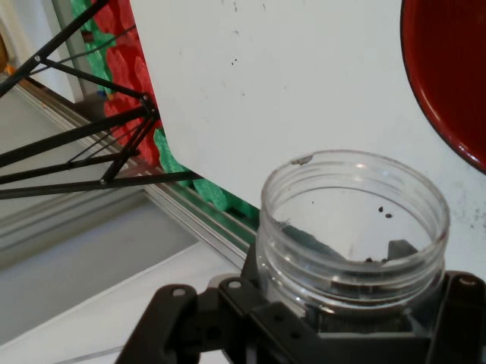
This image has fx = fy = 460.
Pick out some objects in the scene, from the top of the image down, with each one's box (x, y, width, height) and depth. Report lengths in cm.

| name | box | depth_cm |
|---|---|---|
| dark red plate | [401, 0, 85, 172] | 25.2 |
| black metal rack | [0, 0, 200, 199] | 78.6 |
| green foam mat | [154, 129, 105, 89] | 83.4 |

